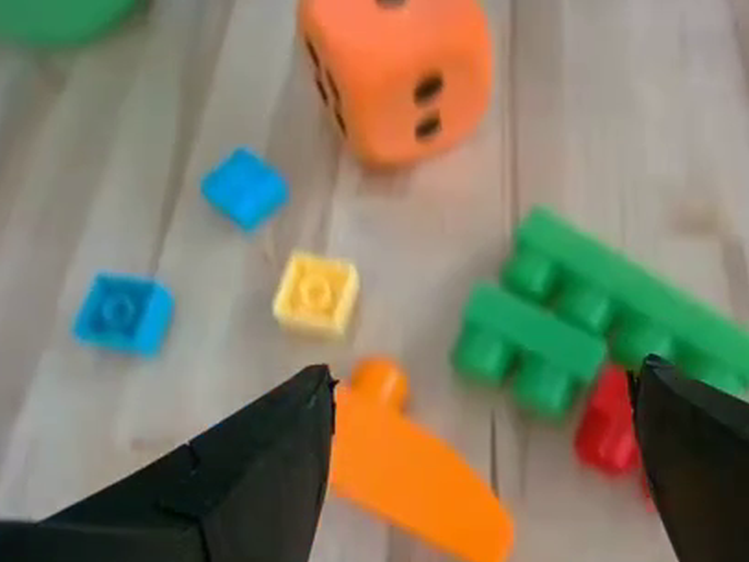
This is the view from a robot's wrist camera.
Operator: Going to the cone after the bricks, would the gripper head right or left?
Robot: left
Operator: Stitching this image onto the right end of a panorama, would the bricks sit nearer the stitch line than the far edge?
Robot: no
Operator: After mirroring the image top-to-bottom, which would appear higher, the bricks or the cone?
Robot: the cone
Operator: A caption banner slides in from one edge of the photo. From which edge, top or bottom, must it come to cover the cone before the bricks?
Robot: bottom
